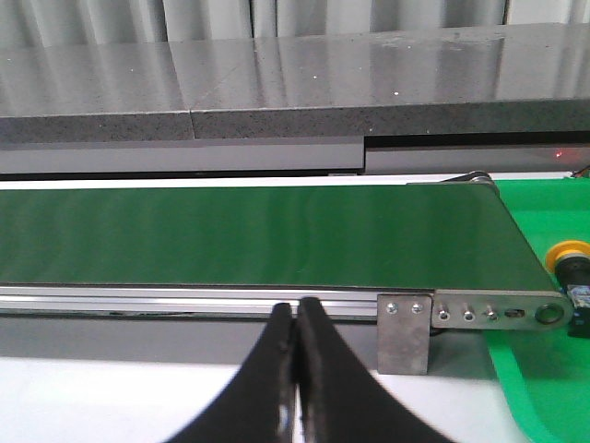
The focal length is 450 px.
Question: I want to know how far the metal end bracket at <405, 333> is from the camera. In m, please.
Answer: About 0.295 meters.

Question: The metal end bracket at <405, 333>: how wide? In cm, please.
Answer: About 3.3 centimeters.

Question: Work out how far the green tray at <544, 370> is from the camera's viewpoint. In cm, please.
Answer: About 30.4 centimeters.

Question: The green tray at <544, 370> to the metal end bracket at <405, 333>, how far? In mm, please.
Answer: About 98 millimeters.

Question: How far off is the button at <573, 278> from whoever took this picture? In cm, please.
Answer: About 34.0 centimeters.

